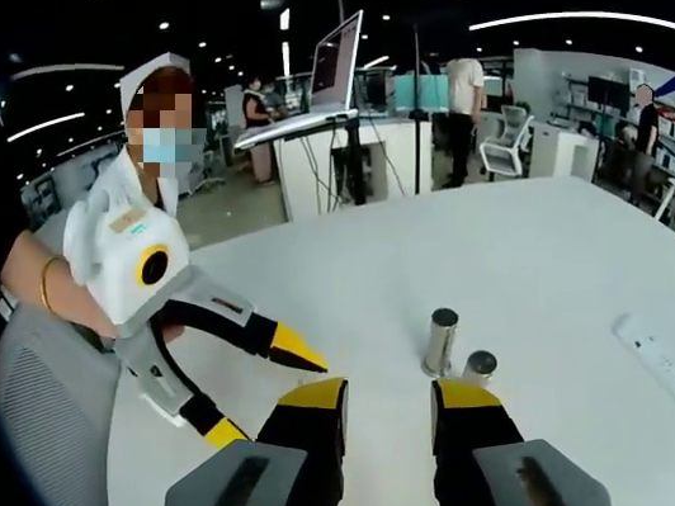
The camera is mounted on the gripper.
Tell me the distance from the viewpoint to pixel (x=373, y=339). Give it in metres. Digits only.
0.25
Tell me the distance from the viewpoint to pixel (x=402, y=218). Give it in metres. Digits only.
0.45
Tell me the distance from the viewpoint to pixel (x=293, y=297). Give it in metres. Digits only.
0.31
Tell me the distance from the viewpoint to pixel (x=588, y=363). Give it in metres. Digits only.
0.16
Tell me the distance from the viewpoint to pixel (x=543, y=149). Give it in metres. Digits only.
2.23
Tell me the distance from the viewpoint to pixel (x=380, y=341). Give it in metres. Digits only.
0.24
